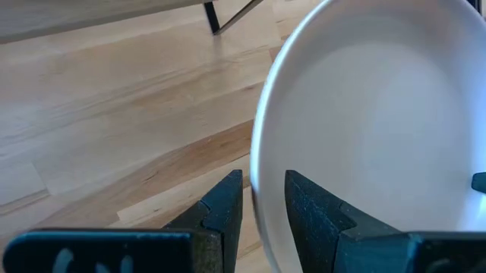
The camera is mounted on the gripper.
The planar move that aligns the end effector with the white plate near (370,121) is 6.5 cm to the right and 1.5 cm up.
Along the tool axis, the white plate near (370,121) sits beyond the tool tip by 4.5 cm.
